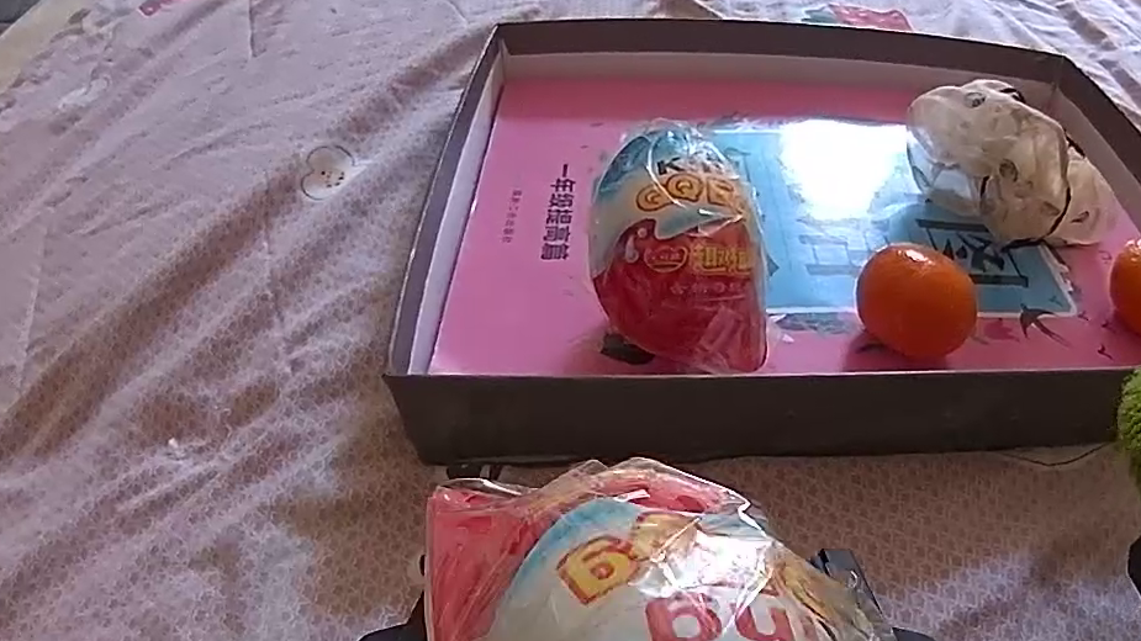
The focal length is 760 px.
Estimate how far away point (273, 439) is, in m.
0.21
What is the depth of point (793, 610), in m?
0.07
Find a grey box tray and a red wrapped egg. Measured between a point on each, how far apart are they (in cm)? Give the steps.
Grey box tray: pixel (791, 418), depth ≈ 20.1 cm
Red wrapped egg: pixel (680, 264), depth ≈ 20.2 cm
Offset across the image ≈ 5.1 cm
Depth offset = 20.2 - 20.1 = 0.1 cm
Total distance = √(offset across the image² + depth offset²) = √(5.1² + 0.1²) = 5.1 cm
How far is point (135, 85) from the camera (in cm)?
35.4
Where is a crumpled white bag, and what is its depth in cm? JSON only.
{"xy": [1007, 153], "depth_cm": 23.7}
